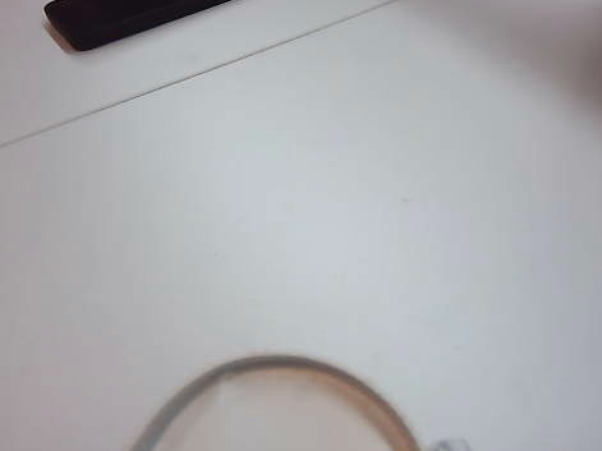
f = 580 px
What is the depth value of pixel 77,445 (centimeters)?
The camera is 22.6 centimeters from pixel 77,445.
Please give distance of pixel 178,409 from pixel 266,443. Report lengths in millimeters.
roughly 16 millimeters
